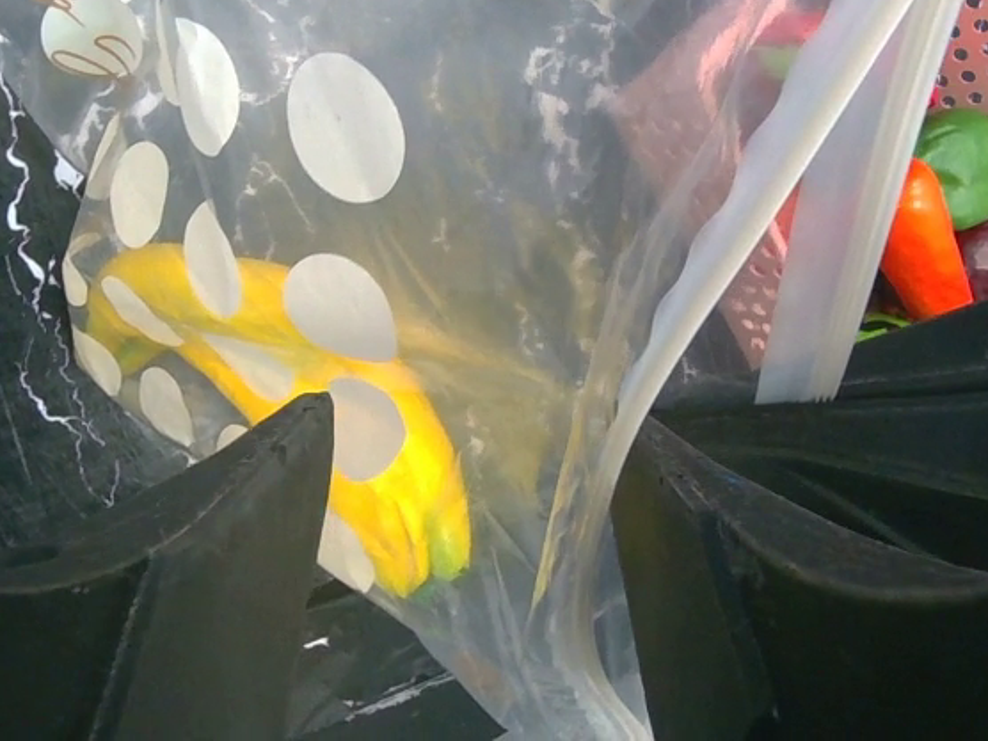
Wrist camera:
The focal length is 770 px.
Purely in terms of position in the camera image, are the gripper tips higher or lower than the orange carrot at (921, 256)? lower
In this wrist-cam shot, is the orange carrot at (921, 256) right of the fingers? yes
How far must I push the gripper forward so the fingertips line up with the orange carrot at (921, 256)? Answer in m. 0.211
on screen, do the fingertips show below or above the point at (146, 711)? above
